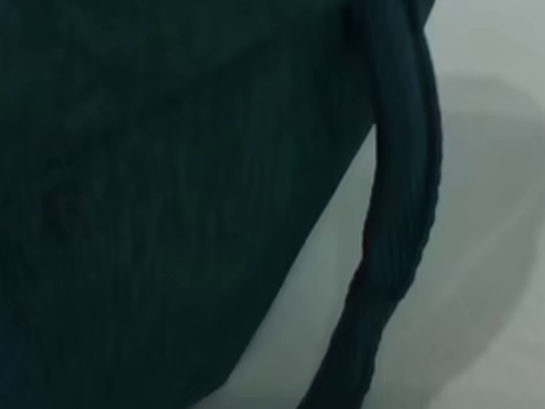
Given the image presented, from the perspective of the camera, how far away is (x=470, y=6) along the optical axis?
41.2 cm

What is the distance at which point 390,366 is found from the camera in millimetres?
304

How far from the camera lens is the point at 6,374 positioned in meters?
0.206

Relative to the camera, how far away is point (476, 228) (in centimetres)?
33.5

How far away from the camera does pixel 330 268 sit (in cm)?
33.6

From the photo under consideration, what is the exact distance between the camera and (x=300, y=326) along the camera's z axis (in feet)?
1.061

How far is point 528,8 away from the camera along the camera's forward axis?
1.326ft

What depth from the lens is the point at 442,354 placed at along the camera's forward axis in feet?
0.999
